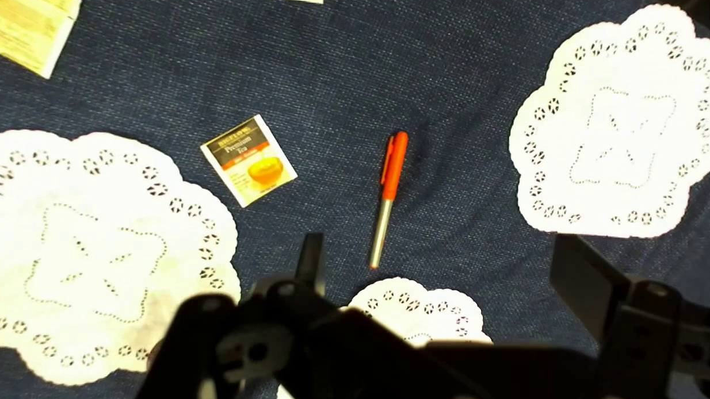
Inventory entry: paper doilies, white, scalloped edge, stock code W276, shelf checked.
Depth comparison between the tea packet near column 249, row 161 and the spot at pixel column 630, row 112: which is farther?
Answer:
the spot at pixel column 630, row 112
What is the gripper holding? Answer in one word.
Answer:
Nothing
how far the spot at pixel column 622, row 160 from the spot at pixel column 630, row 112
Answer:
5.0 cm
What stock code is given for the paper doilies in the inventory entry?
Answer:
The stock code given for the paper doilies is W276.
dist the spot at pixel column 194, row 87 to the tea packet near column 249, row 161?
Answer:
7.1 cm
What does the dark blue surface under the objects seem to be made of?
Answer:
It seems to be made of woven fabric.
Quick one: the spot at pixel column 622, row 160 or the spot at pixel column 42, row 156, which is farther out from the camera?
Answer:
the spot at pixel column 622, row 160
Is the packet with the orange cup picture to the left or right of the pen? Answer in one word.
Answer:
Left
